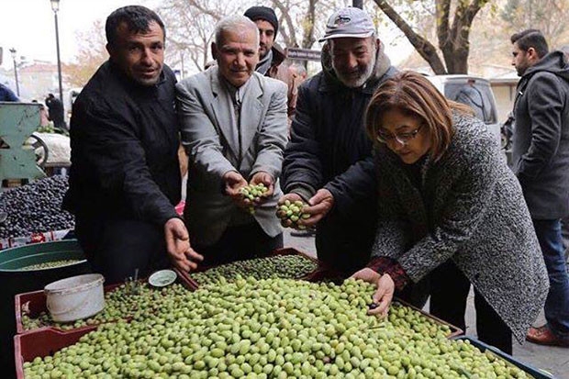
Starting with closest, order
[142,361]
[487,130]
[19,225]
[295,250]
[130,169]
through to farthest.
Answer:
[142,361] → [487,130] → [130,169] → [295,250] → [19,225]

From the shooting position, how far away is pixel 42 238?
365 centimetres

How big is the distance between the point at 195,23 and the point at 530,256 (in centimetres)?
2375

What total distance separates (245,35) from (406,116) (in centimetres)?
102

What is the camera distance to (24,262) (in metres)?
3.13

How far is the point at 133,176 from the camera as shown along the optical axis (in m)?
2.28

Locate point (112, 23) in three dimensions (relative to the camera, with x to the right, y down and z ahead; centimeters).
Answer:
(-77, -75, 234)

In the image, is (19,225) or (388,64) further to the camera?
(19,225)

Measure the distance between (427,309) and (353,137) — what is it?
2.14 meters

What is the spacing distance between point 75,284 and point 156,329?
61cm

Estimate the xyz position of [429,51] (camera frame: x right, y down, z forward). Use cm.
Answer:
(314, -299, 1132)

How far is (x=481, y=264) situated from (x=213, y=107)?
57.2 inches

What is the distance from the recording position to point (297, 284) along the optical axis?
2.01 meters

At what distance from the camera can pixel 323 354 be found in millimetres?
1518

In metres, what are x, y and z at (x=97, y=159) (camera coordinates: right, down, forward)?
(-0.85, -0.14, 2.36)

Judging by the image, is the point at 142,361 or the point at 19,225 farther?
the point at 19,225

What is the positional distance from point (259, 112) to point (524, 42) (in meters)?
2.15

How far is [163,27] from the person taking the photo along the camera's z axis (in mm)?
2467

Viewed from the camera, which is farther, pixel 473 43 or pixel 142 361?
pixel 473 43

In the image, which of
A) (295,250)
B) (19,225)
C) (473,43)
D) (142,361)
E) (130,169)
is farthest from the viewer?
(473,43)

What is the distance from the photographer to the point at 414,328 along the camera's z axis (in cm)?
190

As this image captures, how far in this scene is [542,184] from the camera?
3.41 metres

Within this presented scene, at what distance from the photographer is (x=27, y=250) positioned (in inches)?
125
